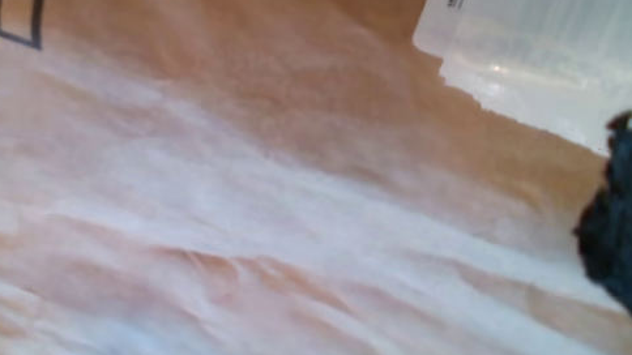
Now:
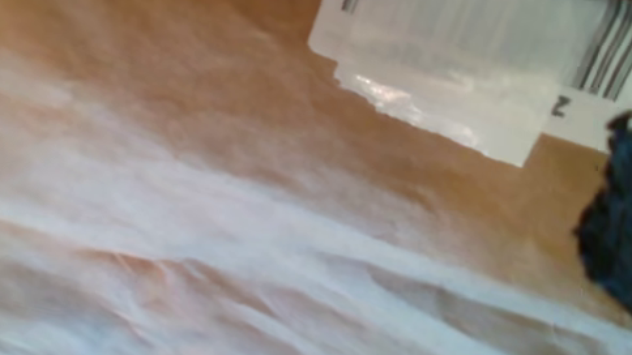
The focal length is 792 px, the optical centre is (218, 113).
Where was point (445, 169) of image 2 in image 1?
[551, 165]
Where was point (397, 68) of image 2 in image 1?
[506, 64]
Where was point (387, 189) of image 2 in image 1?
[487, 186]
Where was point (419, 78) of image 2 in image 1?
[529, 74]
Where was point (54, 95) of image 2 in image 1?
[142, 95]
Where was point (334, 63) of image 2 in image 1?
[440, 60]
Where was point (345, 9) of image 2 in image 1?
[451, 5]
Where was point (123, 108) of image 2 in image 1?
[214, 107]
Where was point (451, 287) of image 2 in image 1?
[543, 284]
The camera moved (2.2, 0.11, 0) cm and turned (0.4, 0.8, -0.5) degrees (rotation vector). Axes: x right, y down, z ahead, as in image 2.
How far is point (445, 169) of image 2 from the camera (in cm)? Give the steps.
Match in image 1: (551, 165)
Lens distortion: small
Without the rotation = (551, 165) rotated by (-0.4, -0.8, 0.5) degrees = (538, 173)
Disparity in x = 538 − 445 = 93 px
Pixels from centre = 538 − 218 = 320 px
Depth = (focal length × move right − pixels from centre × move ahead) / disparity = (792 × 2.2 − 320 × 0) / 93 = (1742.4 − 0) / 93 = 1742.4 / 93 = 18.7 cm
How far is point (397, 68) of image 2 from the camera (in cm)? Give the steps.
Match in image 1: (506, 64)
Lens distortion: small
Without the rotation = (506, 64) rotated by (-0.4, -0.8, 0.5) degrees = (494, 72)
Disparity in x = 494 − 397 = 97 px
Pixels from centre = 494 − 218 = 276 px
Depth = (focal length × move right − pixels from centre × move ahead) / disparity = (792 × 2.2 − 276 × 0) / 97 = (1742.4 − 0) / 97 = 1742.4 / 97 = 18.0 cm
